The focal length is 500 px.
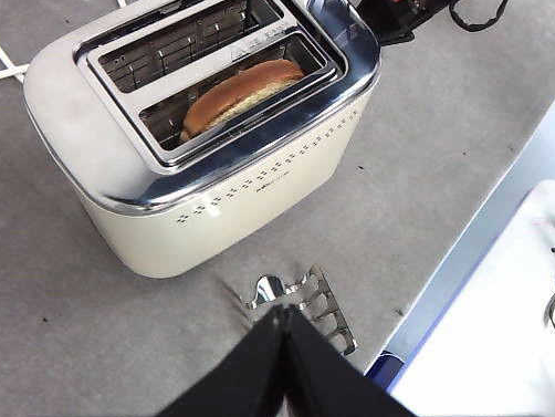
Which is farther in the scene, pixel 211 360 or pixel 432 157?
pixel 432 157

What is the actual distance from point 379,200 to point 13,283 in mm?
366

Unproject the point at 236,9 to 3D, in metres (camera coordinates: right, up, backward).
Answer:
(-0.033, 0.160, -0.410)

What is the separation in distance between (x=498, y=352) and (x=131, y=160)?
1.290ft

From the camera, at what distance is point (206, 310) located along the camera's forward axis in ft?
1.54

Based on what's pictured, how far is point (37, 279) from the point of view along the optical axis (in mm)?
462

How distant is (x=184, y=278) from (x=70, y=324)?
10.7 cm

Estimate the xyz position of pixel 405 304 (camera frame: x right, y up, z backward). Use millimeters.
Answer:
(127, -96, -496)

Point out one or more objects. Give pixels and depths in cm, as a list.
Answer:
- toaster [199, 191]: 32.7 cm

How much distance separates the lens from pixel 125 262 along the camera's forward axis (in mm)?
445

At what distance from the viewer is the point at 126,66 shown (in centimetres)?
37.7

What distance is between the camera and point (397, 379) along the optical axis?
1.541 ft

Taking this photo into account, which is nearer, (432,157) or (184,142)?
(184,142)

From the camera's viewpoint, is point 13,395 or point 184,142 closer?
point 184,142

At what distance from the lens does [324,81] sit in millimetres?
369

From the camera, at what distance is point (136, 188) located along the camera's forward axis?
316mm

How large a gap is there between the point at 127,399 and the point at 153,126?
239 mm

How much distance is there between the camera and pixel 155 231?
0.35 metres
